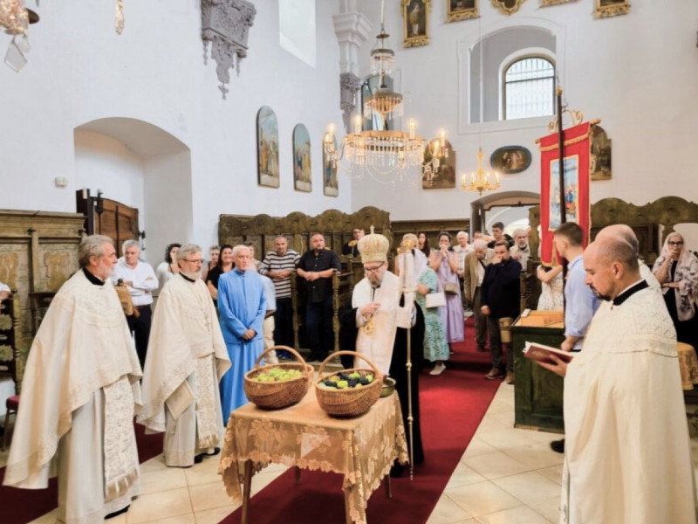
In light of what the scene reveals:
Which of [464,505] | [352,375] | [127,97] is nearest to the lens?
[352,375]

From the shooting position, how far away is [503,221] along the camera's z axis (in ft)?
69.5

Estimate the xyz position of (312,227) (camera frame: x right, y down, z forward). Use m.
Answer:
(-0.59, -0.57, 8.71)

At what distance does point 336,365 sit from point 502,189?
7.56 metres

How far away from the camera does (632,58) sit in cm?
1171

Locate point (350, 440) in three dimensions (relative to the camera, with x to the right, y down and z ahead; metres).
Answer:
(0.01, 0.91, 2.70)

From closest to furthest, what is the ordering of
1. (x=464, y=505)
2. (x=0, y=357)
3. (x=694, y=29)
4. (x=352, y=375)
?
(x=352, y=375) → (x=464, y=505) → (x=0, y=357) → (x=694, y=29)

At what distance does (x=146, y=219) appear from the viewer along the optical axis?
8.69 meters

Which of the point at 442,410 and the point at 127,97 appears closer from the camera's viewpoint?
the point at 442,410

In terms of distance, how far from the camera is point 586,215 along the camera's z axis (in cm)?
447

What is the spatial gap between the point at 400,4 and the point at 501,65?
12.2ft

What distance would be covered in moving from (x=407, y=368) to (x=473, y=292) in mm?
3949

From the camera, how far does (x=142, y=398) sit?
13.9 ft

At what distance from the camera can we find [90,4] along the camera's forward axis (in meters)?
6.46

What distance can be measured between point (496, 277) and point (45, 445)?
4.97 m

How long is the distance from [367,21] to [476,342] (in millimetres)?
9662

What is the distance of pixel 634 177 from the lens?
11847 millimetres

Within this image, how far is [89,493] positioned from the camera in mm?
3295

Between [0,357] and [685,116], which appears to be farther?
[685,116]

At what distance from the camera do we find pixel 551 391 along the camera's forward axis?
484cm

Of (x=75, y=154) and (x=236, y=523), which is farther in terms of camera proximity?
(x=75, y=154)

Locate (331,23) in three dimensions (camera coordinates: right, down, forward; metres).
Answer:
(-0.44, -5.93, 13.19)

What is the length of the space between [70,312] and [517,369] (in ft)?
12.3
